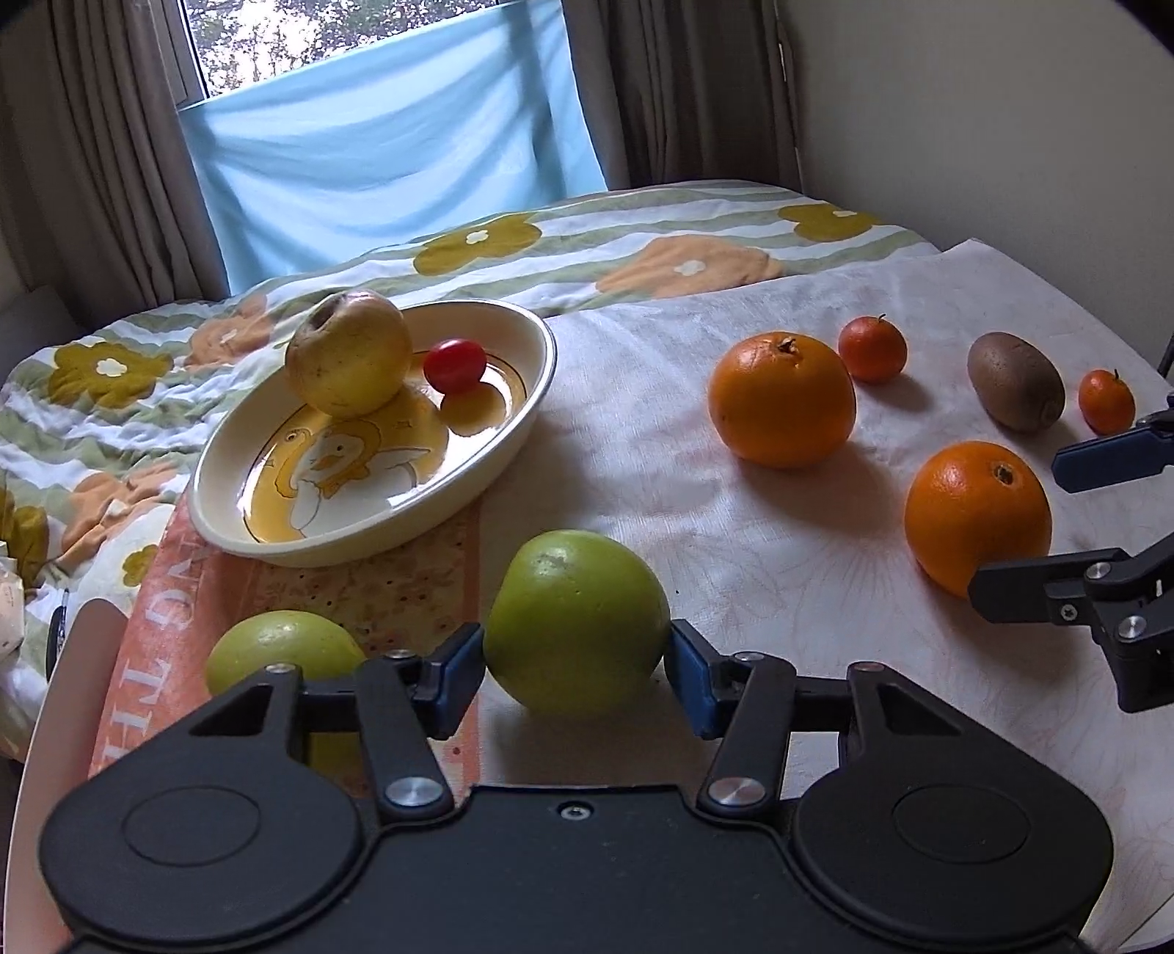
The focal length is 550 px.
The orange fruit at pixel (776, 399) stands 4.6 centimeters high.
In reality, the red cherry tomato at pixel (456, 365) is 3.3 centimeters wide.
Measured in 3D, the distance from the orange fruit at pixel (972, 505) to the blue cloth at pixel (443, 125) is 156.0 centimeters.
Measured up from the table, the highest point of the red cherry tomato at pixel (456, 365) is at 3.0 centimeters.
